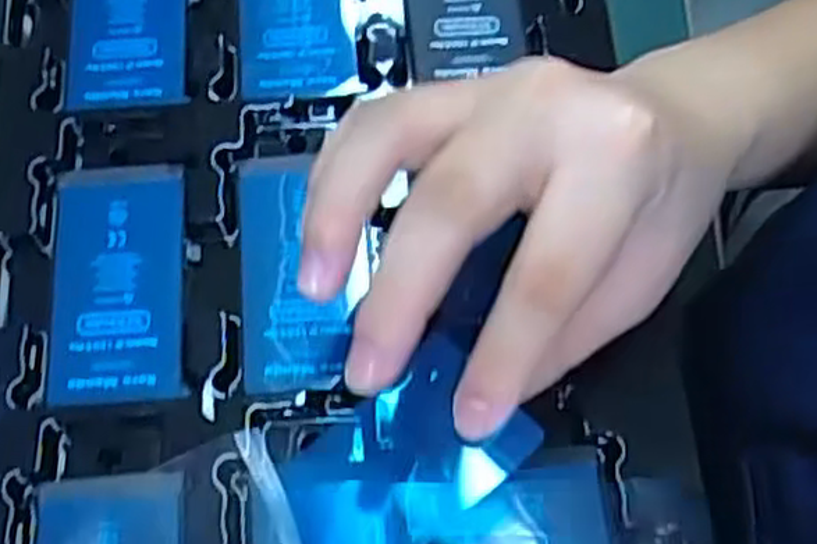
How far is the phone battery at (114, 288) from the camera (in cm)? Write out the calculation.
Endpoints: (114, 169), (114, 405)
True size ~ 7.7 cm
Size in pixels = 405 - 169 = 236 px
Focal length ~ 980 px
Distance from the camera = focal length * true size / size in pixels = 980 * 7.7 / 236 = 32.0 cm
